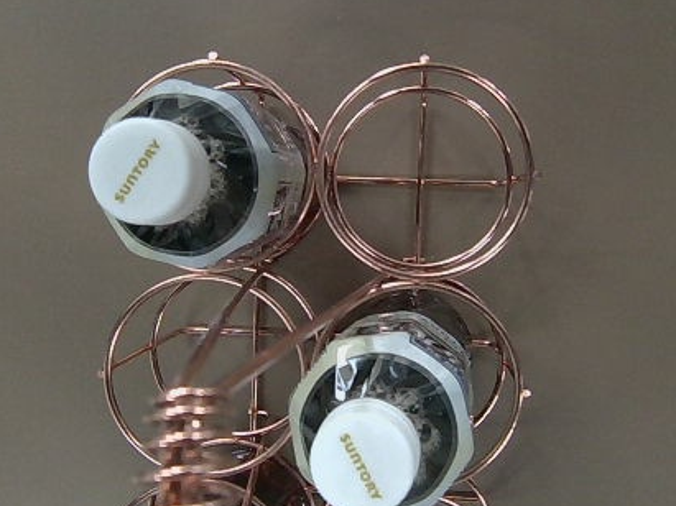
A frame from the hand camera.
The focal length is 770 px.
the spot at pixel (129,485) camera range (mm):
444
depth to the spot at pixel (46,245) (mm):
441
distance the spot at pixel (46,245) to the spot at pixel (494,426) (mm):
273
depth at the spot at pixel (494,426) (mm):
421
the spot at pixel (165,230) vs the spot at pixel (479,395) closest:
spot at pixel (165,230)
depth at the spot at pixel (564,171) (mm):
410
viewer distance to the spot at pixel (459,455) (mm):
242
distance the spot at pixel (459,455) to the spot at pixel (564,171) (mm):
216
